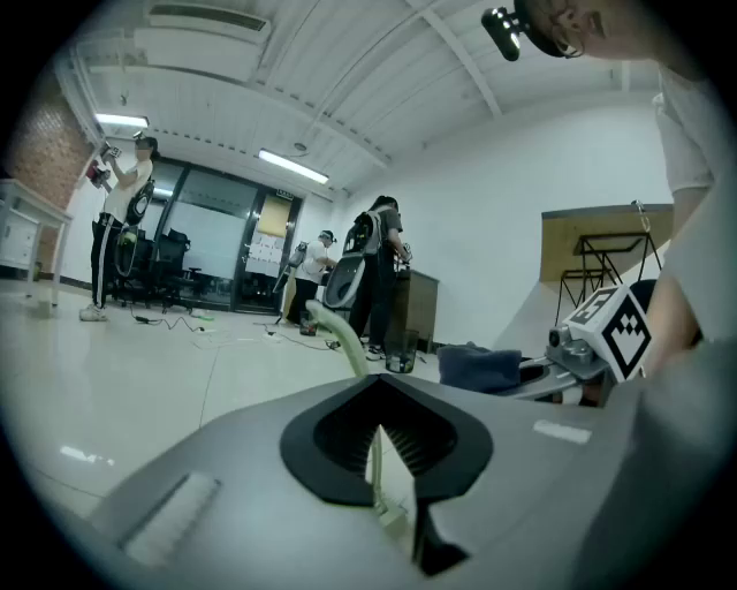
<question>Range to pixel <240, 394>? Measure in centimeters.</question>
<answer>50 cm.</answer>
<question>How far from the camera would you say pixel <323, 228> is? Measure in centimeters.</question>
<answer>353 cm.</answer>
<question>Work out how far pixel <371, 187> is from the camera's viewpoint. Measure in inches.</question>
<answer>112 in.</answer>
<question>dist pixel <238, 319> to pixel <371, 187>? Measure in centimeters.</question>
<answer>301 cm.</answer>
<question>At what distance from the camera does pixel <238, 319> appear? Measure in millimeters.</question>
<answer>2008 mm.</answer>
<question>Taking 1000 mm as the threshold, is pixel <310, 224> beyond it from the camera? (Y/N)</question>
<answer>Y.</answer>
